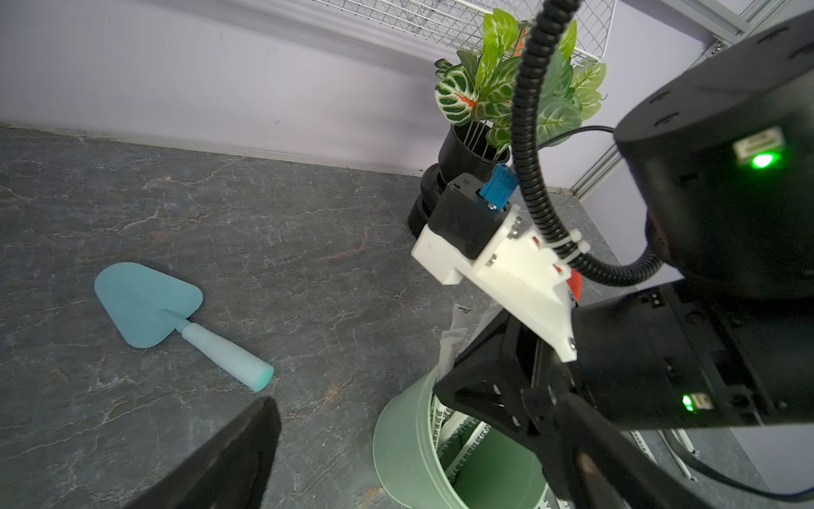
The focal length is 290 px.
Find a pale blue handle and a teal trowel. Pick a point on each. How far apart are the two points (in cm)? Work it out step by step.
Pale blue handle: at (244, 366), depth ≈ 28.5 cm
Teal trowel: at (148, 301), depth ≈ 30.9 cm
Offset across the image ≈ 13.1 cm
Depth offset = 30.9 − 28.5 = 2.4 cm
Total distance = √(offset across the image² + depth offset²) = √(13.1² + 2.4²) = 13.3 cm
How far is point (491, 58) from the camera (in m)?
0.27
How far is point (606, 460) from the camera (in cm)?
7.1
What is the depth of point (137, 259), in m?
0.33
